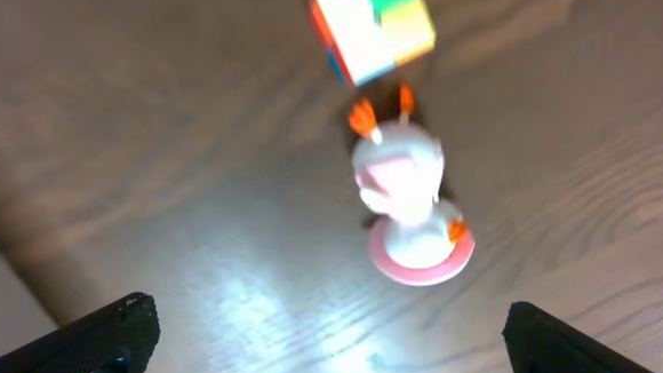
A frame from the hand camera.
3D distance between pixel 234,362 and pixel 301,112:
197 mm
how much farther pixel 273,263 is than pixel 602,362:
206 mm
pixel 53,74 z-depth:
223 mm
